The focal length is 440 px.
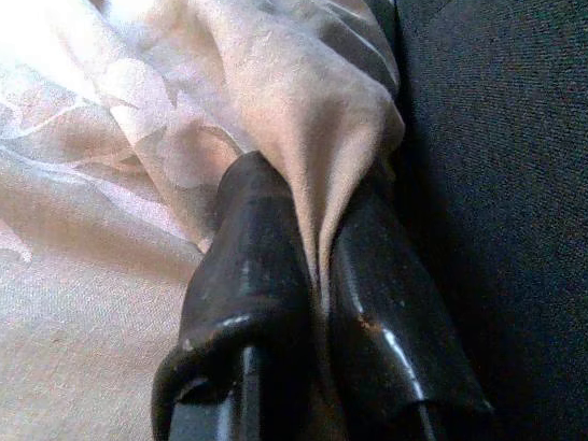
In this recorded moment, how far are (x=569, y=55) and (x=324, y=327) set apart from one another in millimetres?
104

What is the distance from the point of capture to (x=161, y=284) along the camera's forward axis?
3.19 inches

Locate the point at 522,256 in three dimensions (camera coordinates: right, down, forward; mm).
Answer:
(65, 10, 123)

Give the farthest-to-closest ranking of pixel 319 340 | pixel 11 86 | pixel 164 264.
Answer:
1. pixel 11 86
2. pixel 164 264
3. pixel 319 340

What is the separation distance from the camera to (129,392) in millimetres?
70

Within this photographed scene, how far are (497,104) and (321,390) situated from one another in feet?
0.350

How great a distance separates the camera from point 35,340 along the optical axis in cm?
7.4

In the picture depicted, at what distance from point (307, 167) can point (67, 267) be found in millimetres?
52

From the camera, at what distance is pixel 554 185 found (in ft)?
0.378

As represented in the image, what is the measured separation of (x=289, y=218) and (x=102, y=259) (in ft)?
0.142

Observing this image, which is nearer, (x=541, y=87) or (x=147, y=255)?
(x=147, y=255)

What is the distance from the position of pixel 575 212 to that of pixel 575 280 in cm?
1.7

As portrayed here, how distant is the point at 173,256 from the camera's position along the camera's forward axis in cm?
8.4

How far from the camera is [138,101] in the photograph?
0.099 meters

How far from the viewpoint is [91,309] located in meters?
0.079

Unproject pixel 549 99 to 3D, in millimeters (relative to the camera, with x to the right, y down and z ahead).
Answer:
(70, -33, 117)

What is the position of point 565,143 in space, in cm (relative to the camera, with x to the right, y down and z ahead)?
(7.2, -2.0, 11.3)

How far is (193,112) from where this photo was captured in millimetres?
97

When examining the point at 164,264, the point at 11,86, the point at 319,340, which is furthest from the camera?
the point at 11,86

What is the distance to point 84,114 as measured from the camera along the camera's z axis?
10.1 centimetres

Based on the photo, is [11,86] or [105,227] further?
[11,86]

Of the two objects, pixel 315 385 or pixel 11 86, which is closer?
pixel 315 385

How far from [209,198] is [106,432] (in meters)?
0.045
